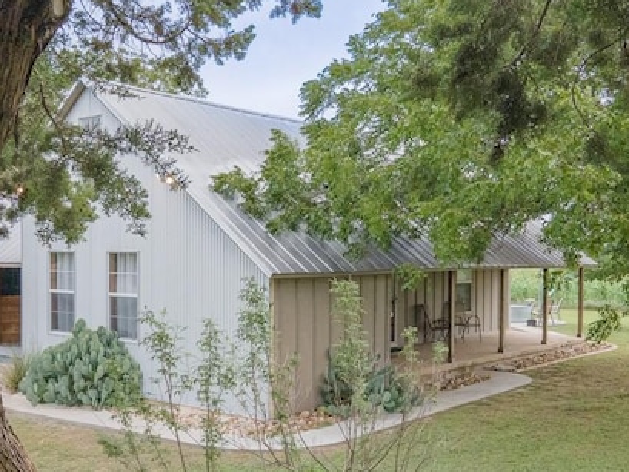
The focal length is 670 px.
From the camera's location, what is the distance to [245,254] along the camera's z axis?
9.04m

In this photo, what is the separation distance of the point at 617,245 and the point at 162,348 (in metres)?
5.56

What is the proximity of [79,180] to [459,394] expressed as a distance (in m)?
7.08

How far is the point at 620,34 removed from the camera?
11.4 ft

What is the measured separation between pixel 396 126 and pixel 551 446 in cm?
432

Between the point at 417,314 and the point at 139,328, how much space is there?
593cm

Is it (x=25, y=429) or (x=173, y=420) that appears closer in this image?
(x=173, y=420)

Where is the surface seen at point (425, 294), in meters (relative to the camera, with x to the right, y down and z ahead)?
(2.33, 1.23, 14.05)

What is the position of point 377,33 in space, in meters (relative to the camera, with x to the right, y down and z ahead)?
(0.92, -2.95, 9.86)

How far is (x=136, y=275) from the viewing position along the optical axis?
34.8ft

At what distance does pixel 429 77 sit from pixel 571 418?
21.1 ft

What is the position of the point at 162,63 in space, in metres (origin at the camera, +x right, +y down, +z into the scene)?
(-1.08, -1.22, 4.80)

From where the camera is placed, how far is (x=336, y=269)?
9.59m

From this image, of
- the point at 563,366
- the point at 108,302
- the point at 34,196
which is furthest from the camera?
the point at 563,366

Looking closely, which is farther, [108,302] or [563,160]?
[108,302]

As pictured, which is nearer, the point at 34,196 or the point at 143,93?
the point at 34,196

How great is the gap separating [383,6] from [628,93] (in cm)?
670

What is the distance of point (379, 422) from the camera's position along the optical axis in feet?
28.0

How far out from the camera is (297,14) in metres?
4.30

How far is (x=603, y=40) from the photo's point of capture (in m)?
4.02

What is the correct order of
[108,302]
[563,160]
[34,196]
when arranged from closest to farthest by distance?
[34,196]
[563,160]
[108,302]

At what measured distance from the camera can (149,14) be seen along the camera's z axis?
4565 mm

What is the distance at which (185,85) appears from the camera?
4852 mm
